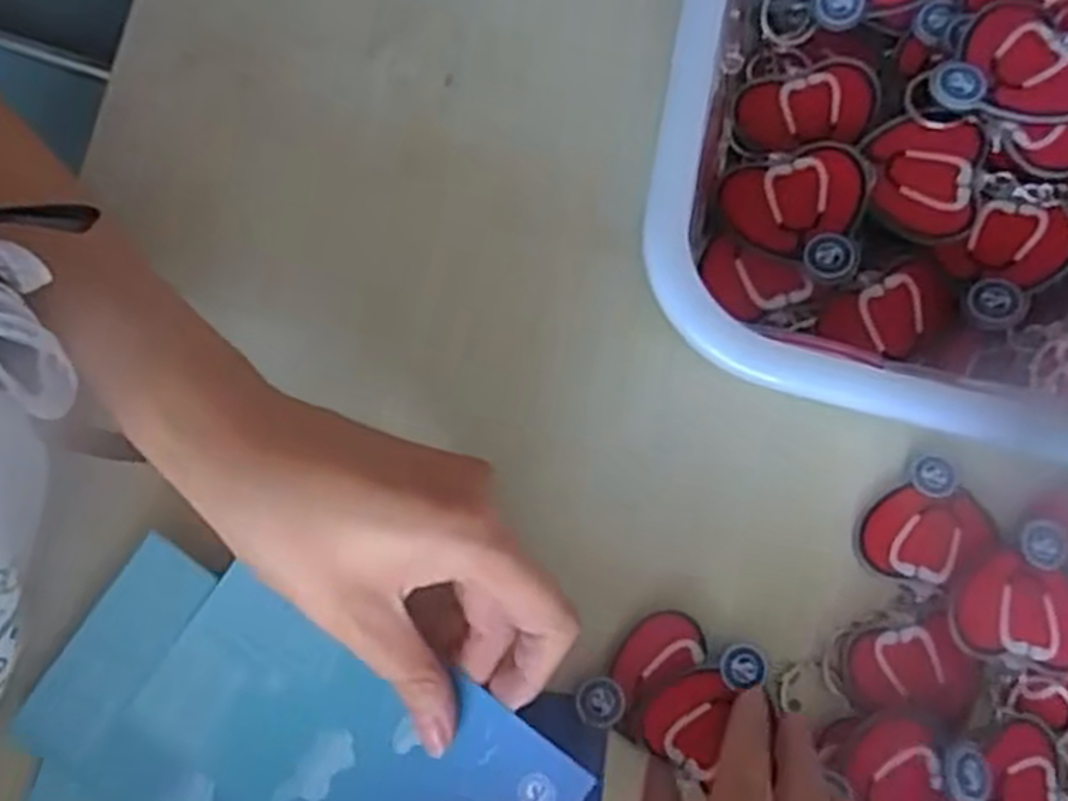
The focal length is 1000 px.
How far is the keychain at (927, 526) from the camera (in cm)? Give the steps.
Endpoints: (874, 573), (969, 491)
Physical size ≈ 4.5 cm
Size in the image = √((969 − 874)² + (573 − 491)²) = 125 px
Depth = focal length × physical size / size in the image = 1000 × 4.5 / 125 = 36.0 cm
